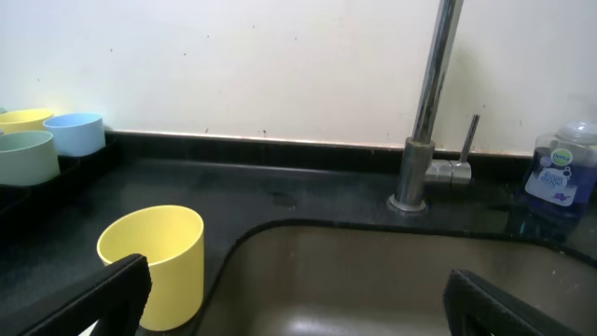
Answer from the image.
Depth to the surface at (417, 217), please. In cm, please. Seen from the camera, the surface at (417, 217) lies at a depth of 42.0 cm.
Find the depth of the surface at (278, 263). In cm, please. The surface at (278, 263) appears at a camera distance of 42.8 cm.
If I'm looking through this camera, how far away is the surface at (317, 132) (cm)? The surface at (317, 132) lies at roughly 51.9 cm from the camera.
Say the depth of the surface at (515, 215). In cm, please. The distance from the camera to the surface at (515, 215) is 43.6 cm.
